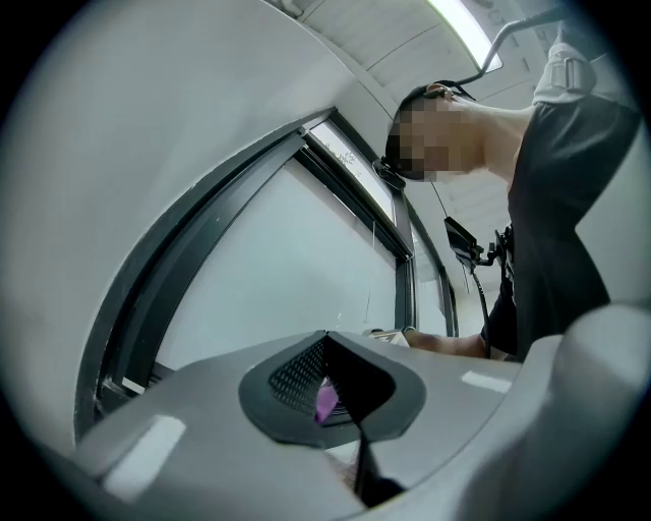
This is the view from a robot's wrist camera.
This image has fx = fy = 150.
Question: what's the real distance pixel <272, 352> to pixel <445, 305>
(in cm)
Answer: approx 255.3 centimeters

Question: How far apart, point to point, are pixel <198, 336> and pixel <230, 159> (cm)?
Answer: Somewhere around 36.3 centimeters.

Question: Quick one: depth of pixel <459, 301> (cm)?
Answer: About 213.9 centimeters from the camera.

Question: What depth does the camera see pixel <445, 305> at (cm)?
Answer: 184.0 centimeters from the camera.

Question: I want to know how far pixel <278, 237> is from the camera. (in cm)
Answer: Roughly 40.4 centimeters.

